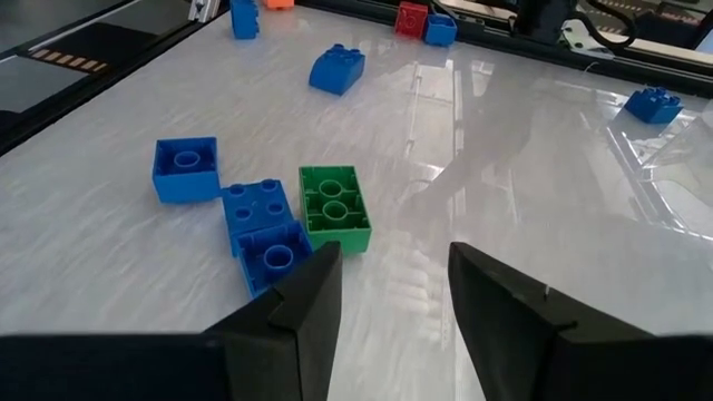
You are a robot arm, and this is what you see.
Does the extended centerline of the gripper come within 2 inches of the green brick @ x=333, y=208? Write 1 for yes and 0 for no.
1
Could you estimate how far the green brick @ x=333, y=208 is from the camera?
around 7.3 inches
